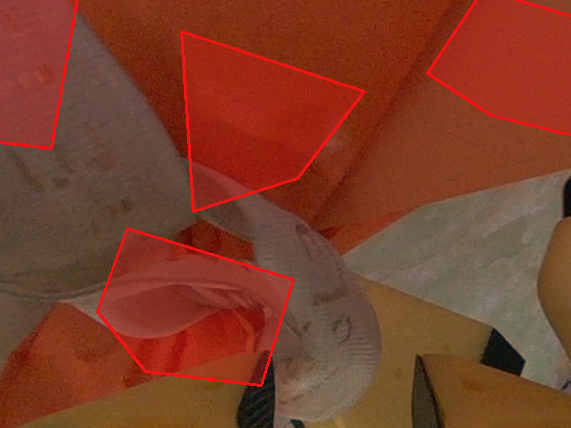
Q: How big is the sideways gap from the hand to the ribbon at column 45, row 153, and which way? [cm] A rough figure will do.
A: Left by 3cm.
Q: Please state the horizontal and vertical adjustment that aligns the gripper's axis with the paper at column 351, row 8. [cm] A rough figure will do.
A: Right by 0cm, up by 5cm.
